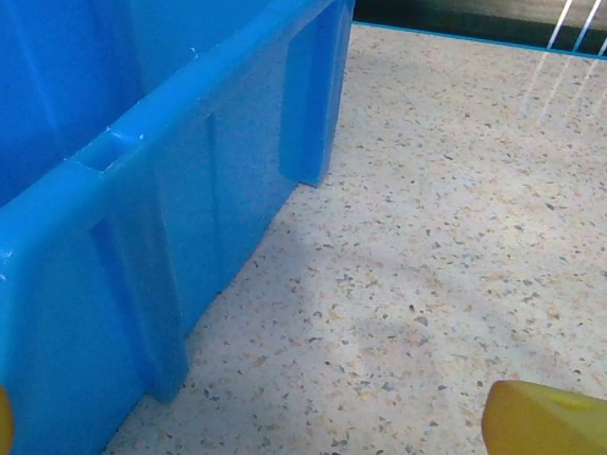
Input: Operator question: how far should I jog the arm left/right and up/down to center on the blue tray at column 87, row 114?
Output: Jog 9 cm to the left and 1 cm up.
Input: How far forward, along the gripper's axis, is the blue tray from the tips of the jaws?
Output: The blue tray: 21 cm.
